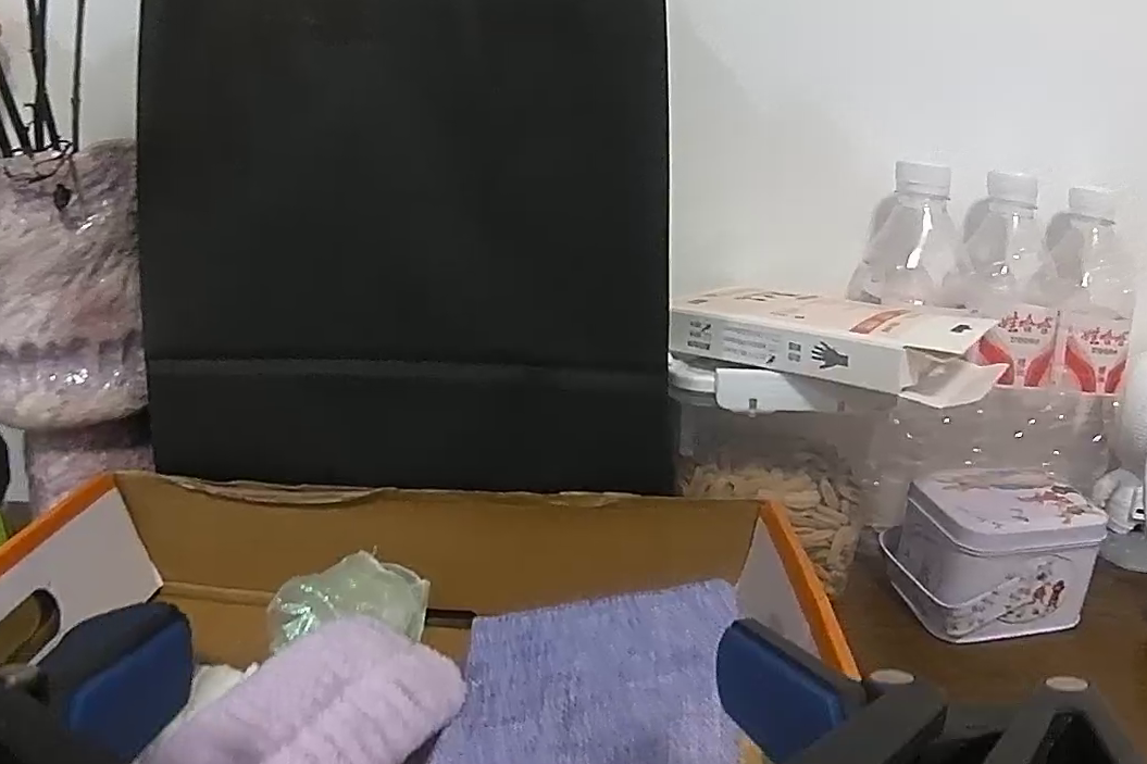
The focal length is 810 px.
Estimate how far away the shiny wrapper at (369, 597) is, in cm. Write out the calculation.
Actual span ≈ 6.4 cm
Endpoints: (269, 606), (428, 593)
Apparent span = √((428 − 269)² + (606 − 593)²) = 160 px
Distance = focal length × actual span ÷ apparent span = 810 × 6.4 ÷ 160 = 32.4 cm
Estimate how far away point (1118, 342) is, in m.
0.356
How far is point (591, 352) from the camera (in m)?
0.344
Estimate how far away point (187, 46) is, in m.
0.336
